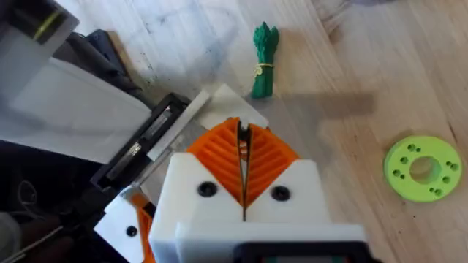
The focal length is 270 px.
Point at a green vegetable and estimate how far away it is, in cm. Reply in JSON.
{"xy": [265, 60], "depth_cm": 36.6}
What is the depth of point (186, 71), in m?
0.405
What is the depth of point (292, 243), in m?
0.095
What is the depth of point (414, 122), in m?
0.363
